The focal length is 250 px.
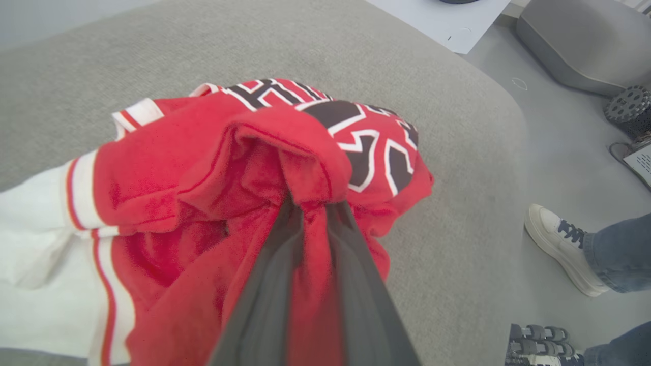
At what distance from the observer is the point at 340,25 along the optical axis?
0.331 m

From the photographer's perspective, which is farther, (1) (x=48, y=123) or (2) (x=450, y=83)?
(2) (x=450, y=83)

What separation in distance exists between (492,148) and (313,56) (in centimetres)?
23.0

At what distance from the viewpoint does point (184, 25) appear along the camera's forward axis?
0.249 meters

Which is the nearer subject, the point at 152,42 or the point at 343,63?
the point at 152,42

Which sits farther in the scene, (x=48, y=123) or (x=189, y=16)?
(x=189, y=16)

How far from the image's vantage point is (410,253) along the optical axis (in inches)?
7.14

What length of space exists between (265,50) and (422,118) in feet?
0.592

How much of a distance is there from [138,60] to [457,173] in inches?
12.13

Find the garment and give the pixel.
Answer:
(178, 162)

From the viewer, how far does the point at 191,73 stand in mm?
208

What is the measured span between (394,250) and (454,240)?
63 millimetres

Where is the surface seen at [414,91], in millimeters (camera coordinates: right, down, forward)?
(107, -100, 293)

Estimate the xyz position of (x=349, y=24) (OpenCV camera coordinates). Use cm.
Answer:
(3.4, -21.1, 34.1)

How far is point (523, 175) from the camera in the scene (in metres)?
0.284

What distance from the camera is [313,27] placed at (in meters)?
0.309

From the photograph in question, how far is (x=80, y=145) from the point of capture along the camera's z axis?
15.0 centimetres

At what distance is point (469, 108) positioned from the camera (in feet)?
1.026
